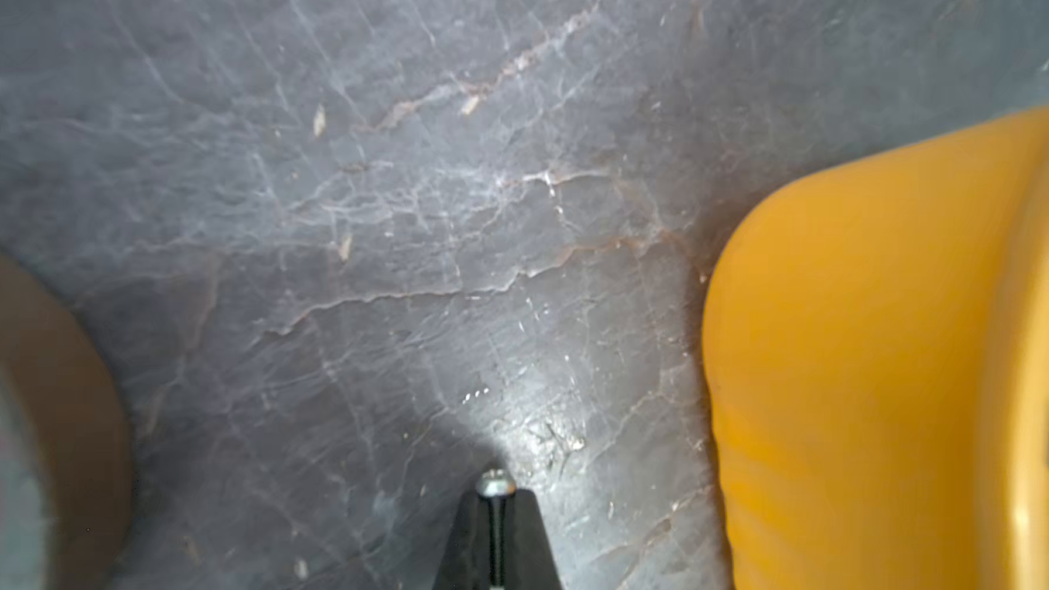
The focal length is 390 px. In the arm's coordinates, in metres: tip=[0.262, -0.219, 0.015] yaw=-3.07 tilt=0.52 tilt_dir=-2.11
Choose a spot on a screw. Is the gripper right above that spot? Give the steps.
Screw: pixel (495, 484)
Where the gripper would land: (491, 519)
Gap right in the picture ≈ 0.002 m
Gap up in the picture ≈ 0.008 m
Picture right, in the arm's axes = (cos(yaw), sin(yaw)) = (cos(-3.07), sin(-3.07)) = (-0.997, -0.072)
Picture up, in the arm's axes = (-sin(yaw), cos(yaw)) = (0.072, -0.997)
Move = gap right × picture right + gap up × picture up = 0.002 × (-0.997, -0.072) + 0.008 × (0.072, -0.997) = (-0.001, -0.008) m
Goal = tip + move = (0.262, -0.219) + (-0.001, -0.008) = (0.261, -0.227) m
Distance to move = √((-0.001)² + (-0.008)²) = 0.008 m
Lined up (within 0.02 m)? 0.008 < 0.02, so yes
